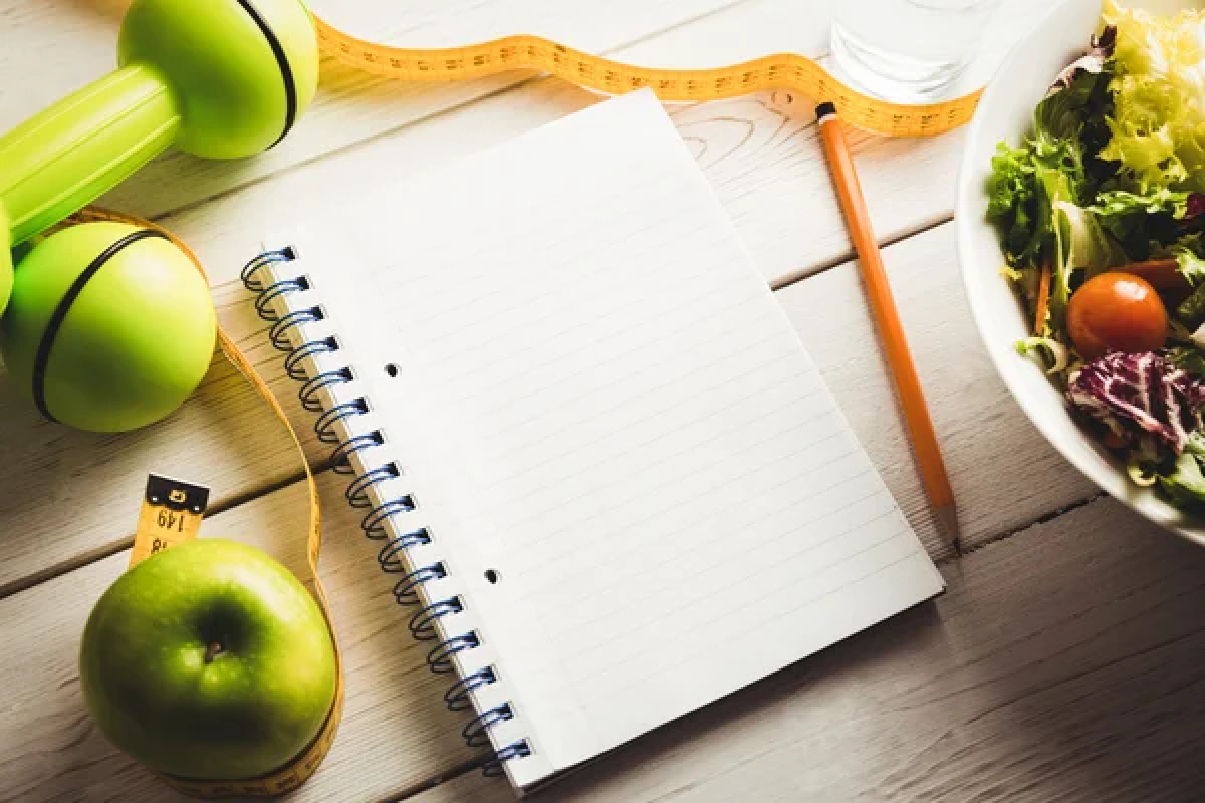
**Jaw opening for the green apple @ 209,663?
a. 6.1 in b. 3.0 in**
b

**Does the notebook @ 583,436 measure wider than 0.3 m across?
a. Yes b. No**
b

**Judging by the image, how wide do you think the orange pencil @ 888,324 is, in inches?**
0.3 in.

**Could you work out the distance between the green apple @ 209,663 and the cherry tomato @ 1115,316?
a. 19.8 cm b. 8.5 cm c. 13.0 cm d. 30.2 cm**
d

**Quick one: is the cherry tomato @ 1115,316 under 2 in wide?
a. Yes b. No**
a

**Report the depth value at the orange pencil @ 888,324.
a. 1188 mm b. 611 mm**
b

